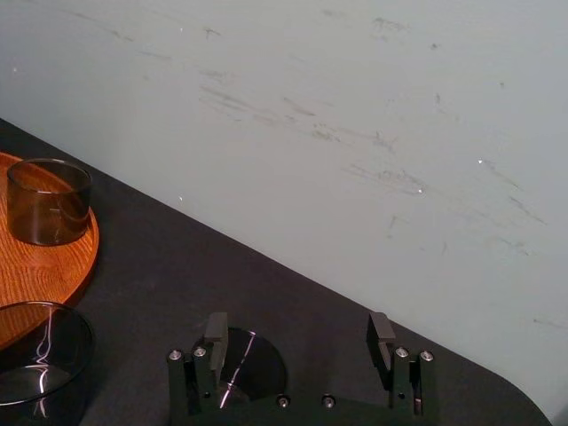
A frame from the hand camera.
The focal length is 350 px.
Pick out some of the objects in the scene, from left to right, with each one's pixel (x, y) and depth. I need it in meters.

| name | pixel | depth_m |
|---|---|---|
| clear glass bowl | [47, 348] | 0.225 |
| brown glass cup | [48, 200] | 0.295 |
| round wooden tray | [60, 274] | 0.296 |

